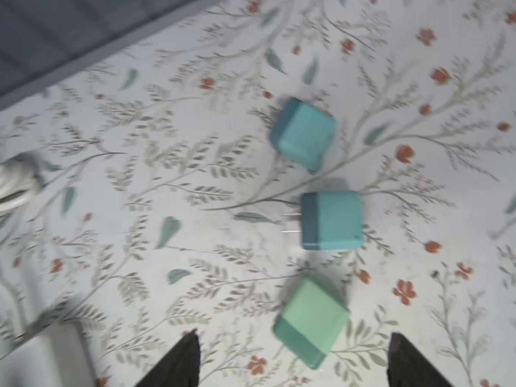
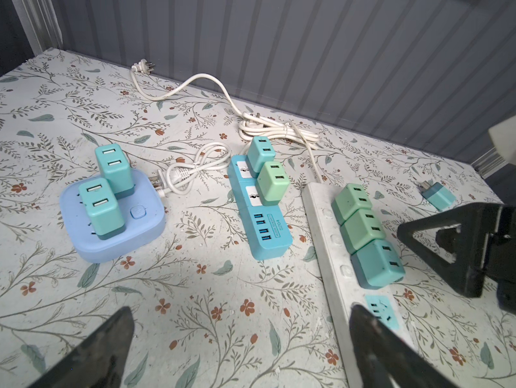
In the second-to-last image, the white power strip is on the left.
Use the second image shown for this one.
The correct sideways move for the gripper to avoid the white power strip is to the left.
